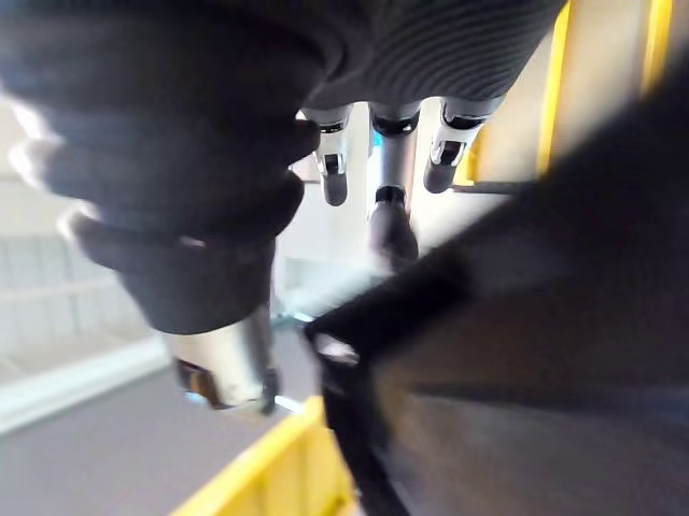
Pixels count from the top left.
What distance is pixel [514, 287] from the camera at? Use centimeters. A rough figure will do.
About 10 cm.
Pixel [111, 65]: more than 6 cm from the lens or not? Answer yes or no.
yes
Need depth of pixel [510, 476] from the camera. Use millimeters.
It's roughly 104 mm from the lens.
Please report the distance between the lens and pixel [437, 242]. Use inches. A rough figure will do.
That's 4 in.
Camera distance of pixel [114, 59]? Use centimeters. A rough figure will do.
Estimated at 11 cm.
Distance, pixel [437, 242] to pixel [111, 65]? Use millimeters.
About 125 mm.
